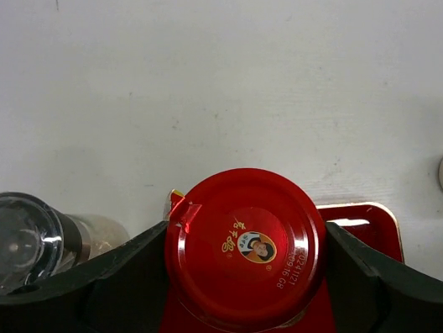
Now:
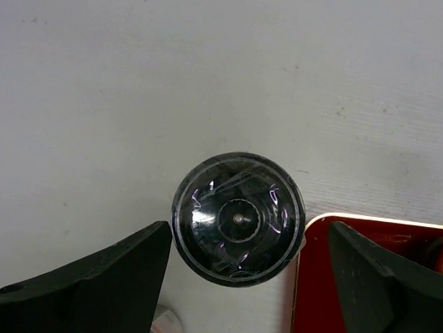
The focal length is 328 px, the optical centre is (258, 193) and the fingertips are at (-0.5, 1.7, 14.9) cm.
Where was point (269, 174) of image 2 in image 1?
[24, 206]
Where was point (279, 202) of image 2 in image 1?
[37, 226]
